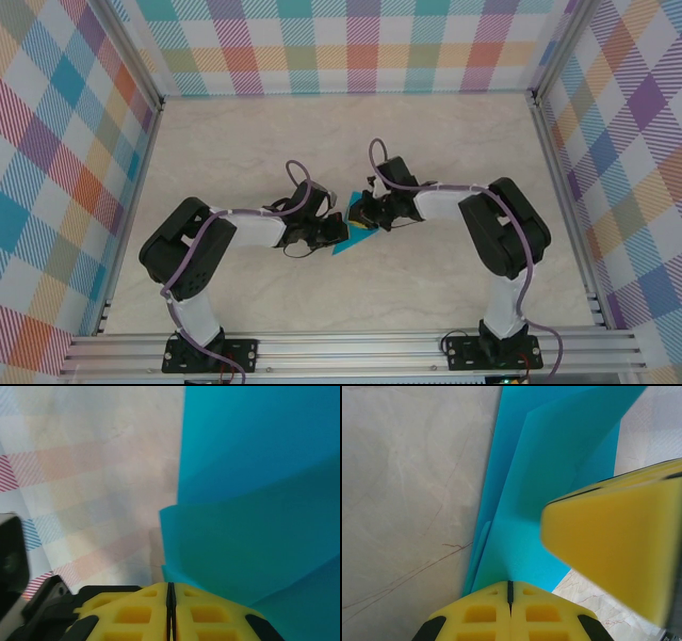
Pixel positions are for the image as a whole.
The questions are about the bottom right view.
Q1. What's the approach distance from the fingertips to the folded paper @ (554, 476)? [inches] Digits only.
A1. 1

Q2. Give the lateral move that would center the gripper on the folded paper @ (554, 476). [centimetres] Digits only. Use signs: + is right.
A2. +2

